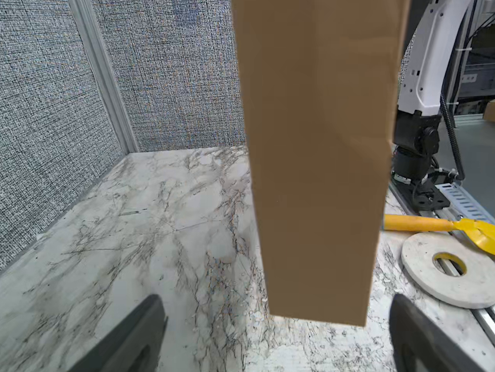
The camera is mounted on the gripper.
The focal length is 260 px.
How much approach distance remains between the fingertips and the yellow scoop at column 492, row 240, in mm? 225 millimetres
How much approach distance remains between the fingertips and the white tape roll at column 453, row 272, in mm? 200 millimetres
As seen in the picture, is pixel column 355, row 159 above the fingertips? yes
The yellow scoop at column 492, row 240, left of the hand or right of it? right
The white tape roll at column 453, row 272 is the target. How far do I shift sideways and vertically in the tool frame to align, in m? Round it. 0.26 metres to the right, 0.21 metres down
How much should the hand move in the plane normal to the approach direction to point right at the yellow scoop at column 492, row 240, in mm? 325 millimetres to the right, 179 millimetres down
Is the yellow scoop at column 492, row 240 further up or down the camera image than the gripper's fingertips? up
